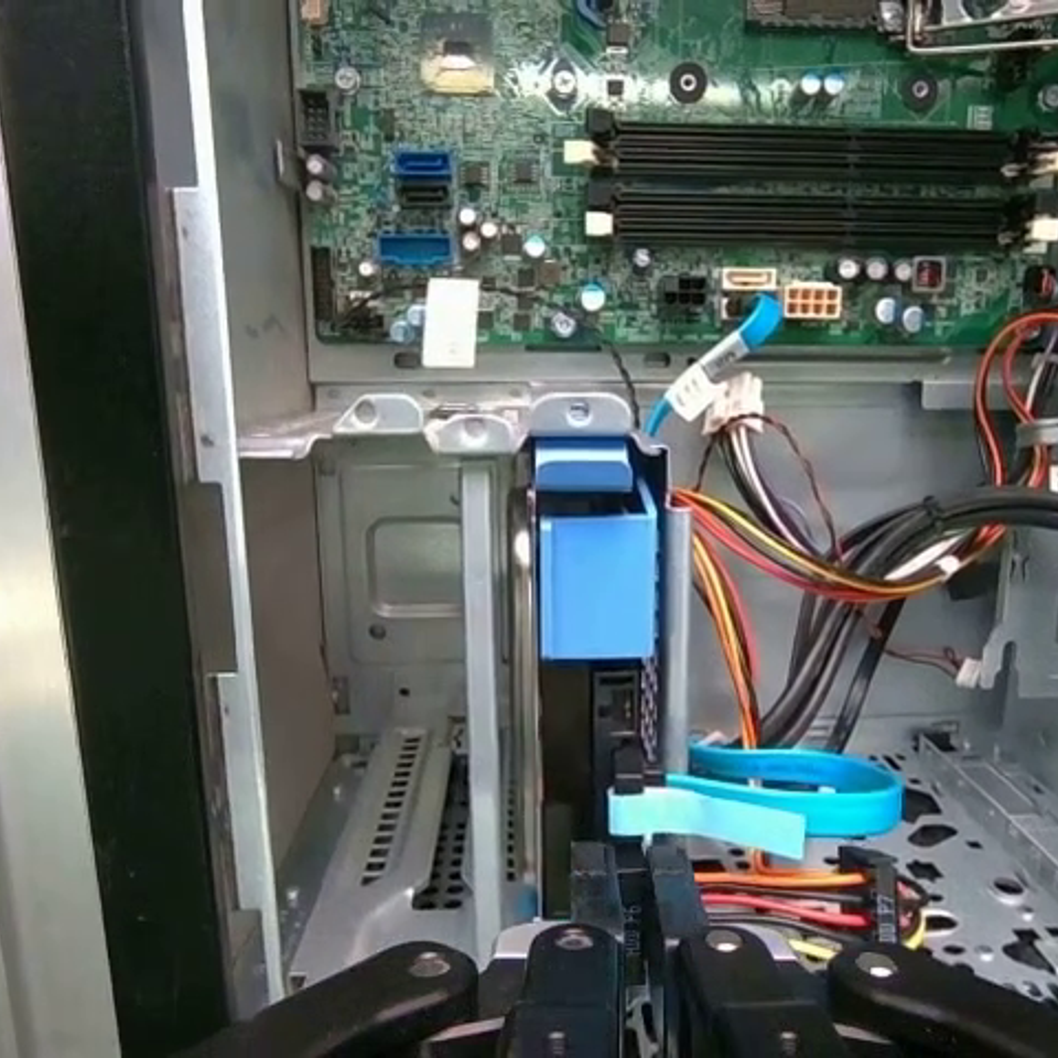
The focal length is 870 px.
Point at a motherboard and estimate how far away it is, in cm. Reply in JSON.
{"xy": [629, 166], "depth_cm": 26.7}
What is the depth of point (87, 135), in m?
0.121
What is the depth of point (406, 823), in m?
0.244
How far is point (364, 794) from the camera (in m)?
0.263
